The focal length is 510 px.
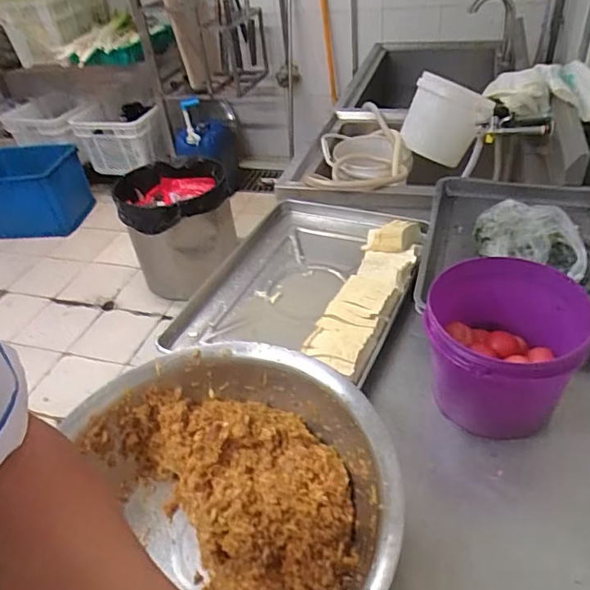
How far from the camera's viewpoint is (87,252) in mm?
2458

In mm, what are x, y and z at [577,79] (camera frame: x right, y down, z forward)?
(769, -586, 1375)

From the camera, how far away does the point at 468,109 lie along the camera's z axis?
4.580 ft

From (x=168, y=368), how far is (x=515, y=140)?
1162 millimetres

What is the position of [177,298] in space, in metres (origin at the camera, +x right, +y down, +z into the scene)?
(-0.503, 0.016, 2.189)

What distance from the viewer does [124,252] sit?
2.384 meters

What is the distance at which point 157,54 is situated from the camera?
2.321 metres

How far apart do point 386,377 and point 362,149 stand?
0.860 meters

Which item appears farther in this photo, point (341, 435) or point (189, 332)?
point (189, 332)

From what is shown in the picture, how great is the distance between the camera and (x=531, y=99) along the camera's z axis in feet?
4.727

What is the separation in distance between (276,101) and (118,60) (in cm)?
77.4

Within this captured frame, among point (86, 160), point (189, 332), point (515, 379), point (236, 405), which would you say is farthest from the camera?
point (86, 160)

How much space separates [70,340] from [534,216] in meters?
1.858

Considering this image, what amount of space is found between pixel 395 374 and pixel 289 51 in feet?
6.832

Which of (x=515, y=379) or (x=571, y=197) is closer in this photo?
(x=515, y=379)

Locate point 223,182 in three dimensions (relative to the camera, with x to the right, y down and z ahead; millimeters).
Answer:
(-289, -455, 2060)

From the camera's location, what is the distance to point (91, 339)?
212.7 cm

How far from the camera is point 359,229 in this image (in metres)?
1.240

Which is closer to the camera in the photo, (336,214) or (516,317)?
(516,317)

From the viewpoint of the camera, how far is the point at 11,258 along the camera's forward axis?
246.9 centimetres

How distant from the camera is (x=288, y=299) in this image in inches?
42.59

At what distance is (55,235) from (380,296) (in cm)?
208.4

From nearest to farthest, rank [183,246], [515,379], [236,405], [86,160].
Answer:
[515,379]
[236,405]
[183,246]
[86,160]
